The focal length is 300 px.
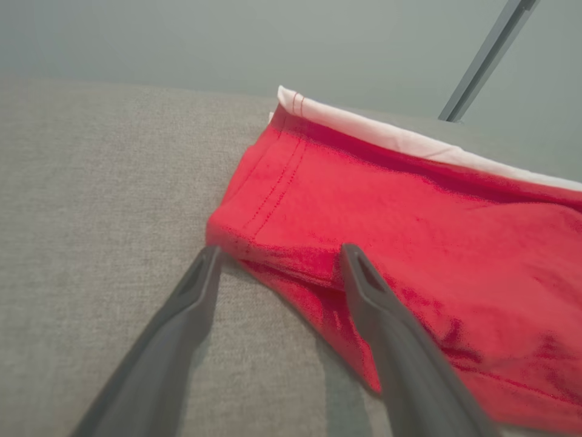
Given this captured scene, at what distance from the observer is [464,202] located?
0.538 ft

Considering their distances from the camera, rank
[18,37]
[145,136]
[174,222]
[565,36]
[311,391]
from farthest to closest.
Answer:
[565,36] > [18,37] > [145,136] > [174,222] > [311,391]

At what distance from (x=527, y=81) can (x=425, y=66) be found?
0.267 m

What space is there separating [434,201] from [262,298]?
0.103 meters

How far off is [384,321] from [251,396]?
53mm

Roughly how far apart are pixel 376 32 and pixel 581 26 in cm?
43.3

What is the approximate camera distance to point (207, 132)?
0.645ft

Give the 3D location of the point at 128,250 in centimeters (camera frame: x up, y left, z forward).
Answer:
(-1.3, 6.7, 12.1)

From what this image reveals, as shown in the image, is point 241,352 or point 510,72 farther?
point 510,72

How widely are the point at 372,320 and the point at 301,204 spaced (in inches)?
2.72

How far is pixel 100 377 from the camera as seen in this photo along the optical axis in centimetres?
9.0

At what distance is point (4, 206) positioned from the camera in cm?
12.2

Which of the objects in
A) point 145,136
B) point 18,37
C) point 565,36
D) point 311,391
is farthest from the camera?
point 565,36

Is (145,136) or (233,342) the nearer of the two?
(233,342)

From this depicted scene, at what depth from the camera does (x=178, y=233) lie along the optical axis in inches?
5.20

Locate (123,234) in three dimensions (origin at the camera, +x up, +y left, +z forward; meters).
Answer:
(-0.007, 0.072, 0.126)

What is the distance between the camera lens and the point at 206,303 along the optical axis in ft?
0.273

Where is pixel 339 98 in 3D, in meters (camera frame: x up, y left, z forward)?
(0.220, -0.087, 0.548)

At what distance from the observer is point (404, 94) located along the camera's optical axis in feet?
1.891

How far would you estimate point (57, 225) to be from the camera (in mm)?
121

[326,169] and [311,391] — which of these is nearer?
[311,391]

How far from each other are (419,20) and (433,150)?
0.444 m

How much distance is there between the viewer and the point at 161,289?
113 mm
